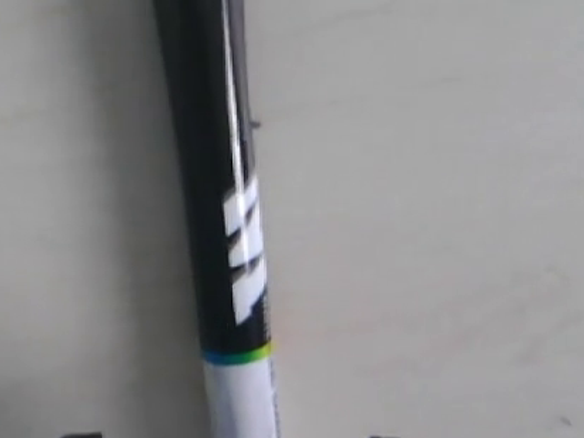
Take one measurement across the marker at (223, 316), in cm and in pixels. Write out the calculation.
True size ≈ 1.4 cm
Endpoints: (197, 319), (268, 312)
Apparent size = √((268 − 197)² + (319 − 312)²) = 71 px
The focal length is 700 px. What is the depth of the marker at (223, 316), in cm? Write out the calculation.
Distance = focal length × true size ÷ apparent size = 700 × 1.4 ÷ 71 = 13.8 cm
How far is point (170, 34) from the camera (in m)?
0.12
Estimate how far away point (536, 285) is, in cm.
15.4
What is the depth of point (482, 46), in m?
0.14
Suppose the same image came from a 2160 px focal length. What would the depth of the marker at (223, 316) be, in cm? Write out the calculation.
Distance = focal length × true size ÷ apparent size = 2160 × 1.4 ÷ 71 = 42.6 cm
